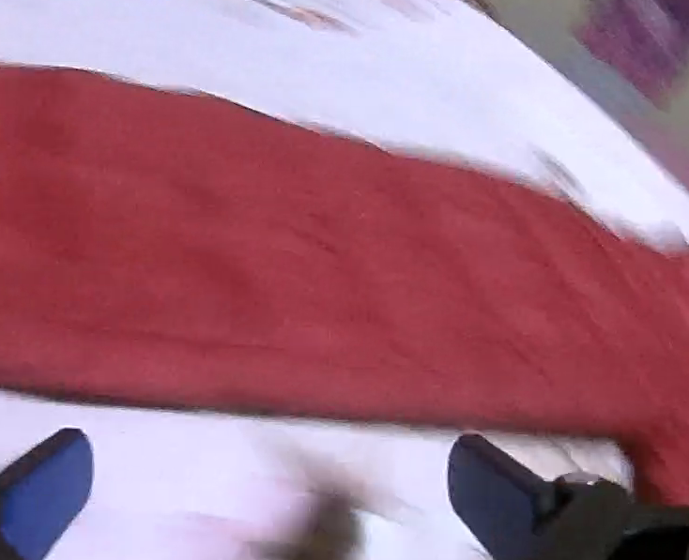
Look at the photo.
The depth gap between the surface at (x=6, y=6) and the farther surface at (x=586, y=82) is 6.6 feet.
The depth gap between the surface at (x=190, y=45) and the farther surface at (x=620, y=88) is 6.3 feet.
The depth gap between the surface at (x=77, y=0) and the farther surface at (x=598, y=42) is 6.3 feet.
